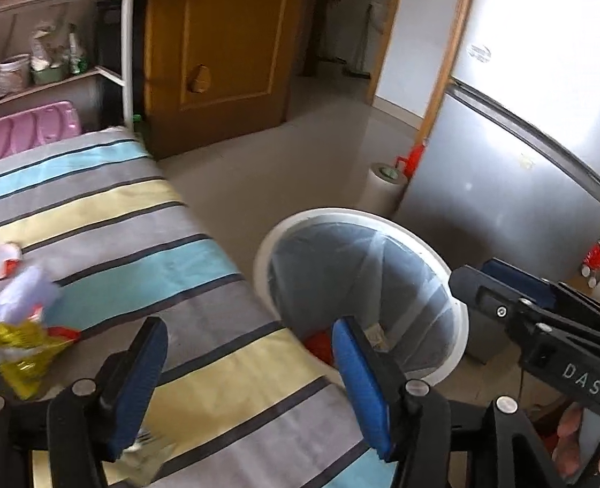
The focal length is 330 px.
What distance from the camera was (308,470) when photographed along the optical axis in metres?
0.156

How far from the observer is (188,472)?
13.8 cm

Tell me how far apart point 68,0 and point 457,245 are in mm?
1272

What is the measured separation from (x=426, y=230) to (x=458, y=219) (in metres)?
0.098

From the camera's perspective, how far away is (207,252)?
26.0cm

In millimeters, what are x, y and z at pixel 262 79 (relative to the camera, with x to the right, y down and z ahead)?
(-155, -771, 1407)

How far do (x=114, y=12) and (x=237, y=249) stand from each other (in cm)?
105.9

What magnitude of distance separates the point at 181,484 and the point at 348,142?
181.6 cm

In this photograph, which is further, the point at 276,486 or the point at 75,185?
the point at 75,185

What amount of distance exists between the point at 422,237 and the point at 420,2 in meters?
2.056

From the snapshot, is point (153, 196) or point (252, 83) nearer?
point (153, 196)

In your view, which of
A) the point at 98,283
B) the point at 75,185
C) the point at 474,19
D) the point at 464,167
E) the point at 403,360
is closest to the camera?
the point at 98,283

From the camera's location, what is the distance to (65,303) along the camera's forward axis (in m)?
0.187

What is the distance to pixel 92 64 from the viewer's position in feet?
3.091

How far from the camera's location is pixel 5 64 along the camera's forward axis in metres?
0.640

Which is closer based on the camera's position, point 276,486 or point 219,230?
point 276,486

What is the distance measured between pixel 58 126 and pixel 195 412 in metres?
0.935

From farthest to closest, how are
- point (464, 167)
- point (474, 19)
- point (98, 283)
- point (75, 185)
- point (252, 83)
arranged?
point (252, 83)
point (464, 167)
point (474, 19)
point (75, 185)
point (98, 283)

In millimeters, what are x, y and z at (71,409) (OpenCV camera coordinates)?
(-51, 39, 55)

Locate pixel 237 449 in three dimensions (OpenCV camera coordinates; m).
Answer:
(-0.030, 0.115, 0.156)

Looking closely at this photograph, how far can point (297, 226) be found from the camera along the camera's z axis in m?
0.377

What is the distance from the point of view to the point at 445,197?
734mm

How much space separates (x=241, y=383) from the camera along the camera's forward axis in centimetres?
18.8
